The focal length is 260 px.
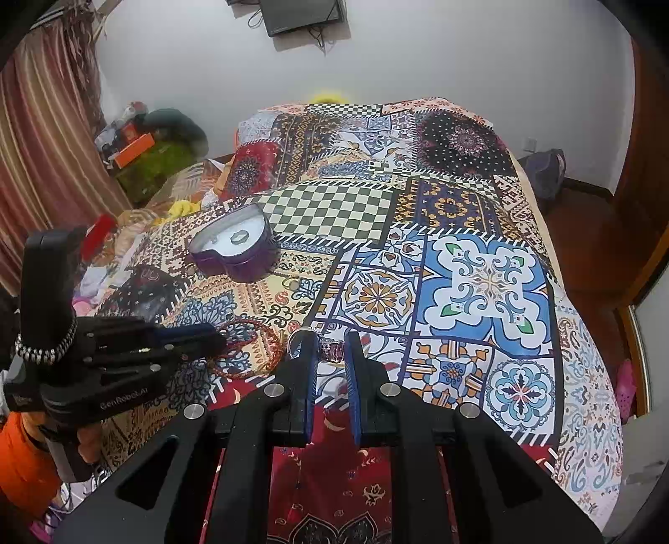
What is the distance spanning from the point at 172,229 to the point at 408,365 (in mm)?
396

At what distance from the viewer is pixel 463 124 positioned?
1.714ft

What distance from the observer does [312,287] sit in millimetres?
241

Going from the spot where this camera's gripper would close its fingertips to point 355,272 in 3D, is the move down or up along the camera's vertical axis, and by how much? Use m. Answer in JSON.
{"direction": "up", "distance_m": 0.041}

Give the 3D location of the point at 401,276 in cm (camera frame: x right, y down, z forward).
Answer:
(6.8, 0.0, 22.9)

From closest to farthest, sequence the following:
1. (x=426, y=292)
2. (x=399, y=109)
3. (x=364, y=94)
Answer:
(x=426, y=292) → (x=399, y=109) → (x=364, y=94)

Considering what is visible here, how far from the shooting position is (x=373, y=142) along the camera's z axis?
0.565m

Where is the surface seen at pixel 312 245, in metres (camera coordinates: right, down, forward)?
(-0.016, -0.035, 0.281)

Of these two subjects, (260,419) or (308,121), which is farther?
(308,121)

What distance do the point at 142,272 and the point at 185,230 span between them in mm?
95

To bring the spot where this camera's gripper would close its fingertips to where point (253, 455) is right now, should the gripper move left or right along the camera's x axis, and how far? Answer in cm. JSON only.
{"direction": "left", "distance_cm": 1.9}

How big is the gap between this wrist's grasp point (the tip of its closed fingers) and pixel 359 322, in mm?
78

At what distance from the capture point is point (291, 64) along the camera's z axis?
105.5cm

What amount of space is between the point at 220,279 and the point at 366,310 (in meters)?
0.159

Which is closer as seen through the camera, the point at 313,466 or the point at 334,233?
the point at 313,466

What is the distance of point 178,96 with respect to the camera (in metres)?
1.227

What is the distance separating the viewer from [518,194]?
41.3 centimetres

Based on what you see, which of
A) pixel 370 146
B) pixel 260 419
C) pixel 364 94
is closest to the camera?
pixel 260 419

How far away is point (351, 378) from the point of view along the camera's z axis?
8.7 cm

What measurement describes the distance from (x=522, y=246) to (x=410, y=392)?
249 mm

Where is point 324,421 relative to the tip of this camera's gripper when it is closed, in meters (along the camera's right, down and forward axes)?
(-0.003, 0.047, 0.004)

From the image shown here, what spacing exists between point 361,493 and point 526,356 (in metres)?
0.156

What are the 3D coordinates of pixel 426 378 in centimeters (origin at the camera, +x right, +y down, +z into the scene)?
(6.3, 6.4, 14.6)

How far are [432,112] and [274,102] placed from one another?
108.7 centimetres

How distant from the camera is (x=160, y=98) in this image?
1231 millimetres

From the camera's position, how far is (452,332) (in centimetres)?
17.8

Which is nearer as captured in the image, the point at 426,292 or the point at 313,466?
the point at 313,466
